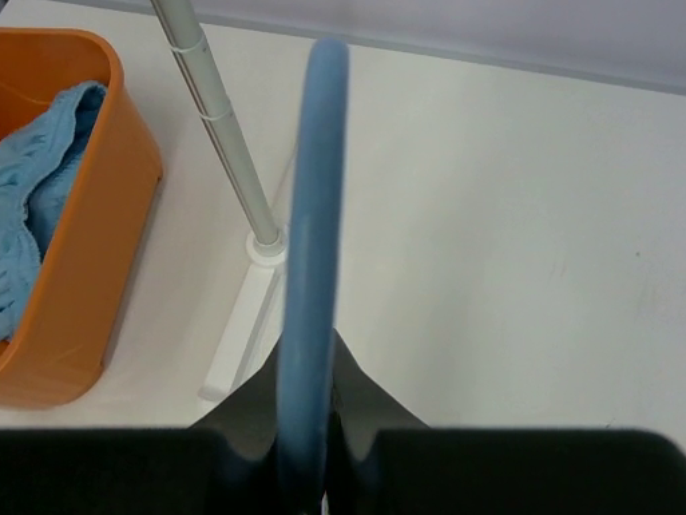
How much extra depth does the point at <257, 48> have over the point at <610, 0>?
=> 143 millimeters
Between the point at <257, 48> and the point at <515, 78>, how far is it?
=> 340 millimeters
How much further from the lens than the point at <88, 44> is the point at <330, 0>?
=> 156 millimeters
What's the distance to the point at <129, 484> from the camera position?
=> 30 millimeters
